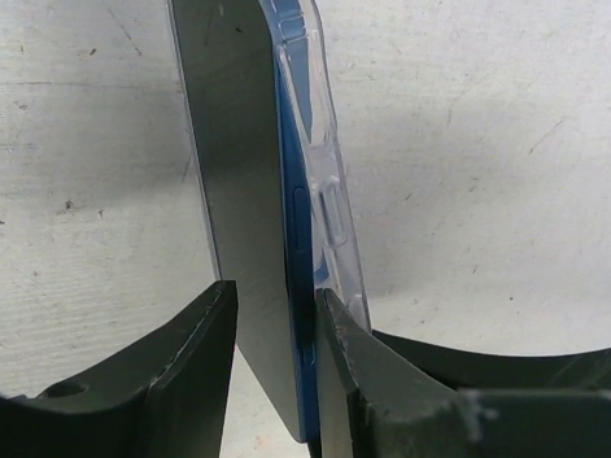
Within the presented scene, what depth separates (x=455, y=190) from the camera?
24.3 cm

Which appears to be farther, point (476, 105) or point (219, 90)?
point (476, 105)

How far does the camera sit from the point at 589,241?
304 millimetres

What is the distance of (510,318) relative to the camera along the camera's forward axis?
1.019 ft

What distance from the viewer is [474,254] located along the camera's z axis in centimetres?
27.0

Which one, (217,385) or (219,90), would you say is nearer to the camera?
(217,385)

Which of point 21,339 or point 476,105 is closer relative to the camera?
point 21,339

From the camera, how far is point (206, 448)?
0.336ft

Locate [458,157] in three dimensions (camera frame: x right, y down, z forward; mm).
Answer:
(70, -32, 235)

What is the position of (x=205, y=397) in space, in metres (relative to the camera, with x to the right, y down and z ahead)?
(-0.020, 0.033, 0.099)

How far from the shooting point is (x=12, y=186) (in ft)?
0.542

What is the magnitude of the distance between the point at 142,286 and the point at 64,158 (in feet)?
0.195

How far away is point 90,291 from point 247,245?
0.076 meters

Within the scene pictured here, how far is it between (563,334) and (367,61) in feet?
0.813

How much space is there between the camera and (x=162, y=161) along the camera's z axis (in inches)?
7.15

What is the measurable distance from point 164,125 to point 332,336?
0.109m

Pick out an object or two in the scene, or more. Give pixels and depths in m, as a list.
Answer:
- case [327,151]: 0.121 m
- phone [232,162]: 0.149 m

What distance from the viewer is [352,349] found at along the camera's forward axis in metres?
0.093
